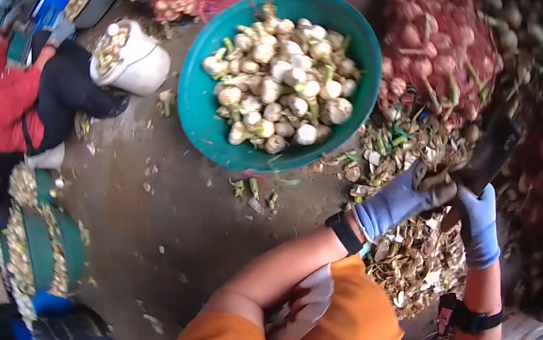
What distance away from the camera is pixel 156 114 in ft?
2.938

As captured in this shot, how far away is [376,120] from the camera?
0.627 metres

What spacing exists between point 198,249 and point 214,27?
0.716 metres

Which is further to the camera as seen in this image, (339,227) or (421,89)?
(421,89)

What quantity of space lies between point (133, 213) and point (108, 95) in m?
0.511

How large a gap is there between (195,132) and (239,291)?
0.457m

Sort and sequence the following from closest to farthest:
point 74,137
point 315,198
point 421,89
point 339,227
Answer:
point 339,227 < point 421,89 < point 315,198 < point 74,137

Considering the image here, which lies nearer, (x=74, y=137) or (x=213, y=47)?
(x=213, y=47)

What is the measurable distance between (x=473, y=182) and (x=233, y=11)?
0.732m

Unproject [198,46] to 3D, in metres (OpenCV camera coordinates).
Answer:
(-0.222, -0.372, 0.668)

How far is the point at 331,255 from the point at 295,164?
0.236 meters

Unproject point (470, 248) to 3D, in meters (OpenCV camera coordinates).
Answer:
(0.278, 0.112, 0.254)

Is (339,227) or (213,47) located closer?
(339,227)

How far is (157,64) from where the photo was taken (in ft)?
2.785

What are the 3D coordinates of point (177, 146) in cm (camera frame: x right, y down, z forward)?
(-33.9, -8.5, 84.9)

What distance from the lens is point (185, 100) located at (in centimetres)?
67.0

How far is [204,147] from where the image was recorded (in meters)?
0.615

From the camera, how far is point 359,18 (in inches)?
19.85

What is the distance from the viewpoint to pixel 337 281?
0.265 m

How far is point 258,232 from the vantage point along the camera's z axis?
731mm

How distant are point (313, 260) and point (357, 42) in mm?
526

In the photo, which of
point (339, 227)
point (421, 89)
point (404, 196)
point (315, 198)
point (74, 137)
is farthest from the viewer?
point (74, 137)

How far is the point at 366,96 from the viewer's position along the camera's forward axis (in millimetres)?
520
